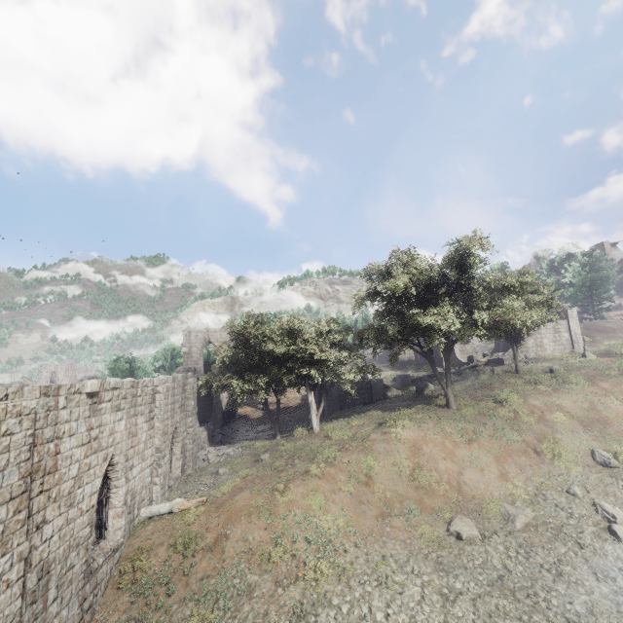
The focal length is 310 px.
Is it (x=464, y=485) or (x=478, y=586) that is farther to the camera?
(x=464, y=485)

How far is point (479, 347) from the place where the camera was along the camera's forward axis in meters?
60.9

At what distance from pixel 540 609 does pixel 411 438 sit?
845 cm

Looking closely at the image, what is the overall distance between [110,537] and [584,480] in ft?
71.3

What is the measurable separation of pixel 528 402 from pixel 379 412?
9.95 m

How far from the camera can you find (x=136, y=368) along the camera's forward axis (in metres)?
33.8

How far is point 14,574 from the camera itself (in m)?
6.92

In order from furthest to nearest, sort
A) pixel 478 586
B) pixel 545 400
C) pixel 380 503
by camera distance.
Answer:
pixel 545 400 → pixel 380 503 → pixel 478 586

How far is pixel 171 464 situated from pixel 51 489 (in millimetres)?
11499

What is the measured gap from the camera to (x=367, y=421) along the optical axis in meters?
22.7

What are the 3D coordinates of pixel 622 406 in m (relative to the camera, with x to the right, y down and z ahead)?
(21.23, 6.48, 21.27)

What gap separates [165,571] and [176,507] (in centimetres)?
268

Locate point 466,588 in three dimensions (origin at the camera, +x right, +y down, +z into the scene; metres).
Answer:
(5.35, 9.54, 10.73)

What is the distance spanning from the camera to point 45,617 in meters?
8.03

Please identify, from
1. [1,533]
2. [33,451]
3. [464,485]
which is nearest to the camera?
[1,533]

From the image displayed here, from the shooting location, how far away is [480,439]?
59.6ft

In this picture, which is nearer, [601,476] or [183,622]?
[183,622]

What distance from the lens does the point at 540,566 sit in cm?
1164

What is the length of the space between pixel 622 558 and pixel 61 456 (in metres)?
19.9

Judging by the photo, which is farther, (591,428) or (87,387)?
(591,428)

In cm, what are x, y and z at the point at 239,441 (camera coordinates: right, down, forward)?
(-622, 1129, 2706)

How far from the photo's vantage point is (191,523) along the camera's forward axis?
12.8 metres

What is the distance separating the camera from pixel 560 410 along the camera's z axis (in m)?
20.2
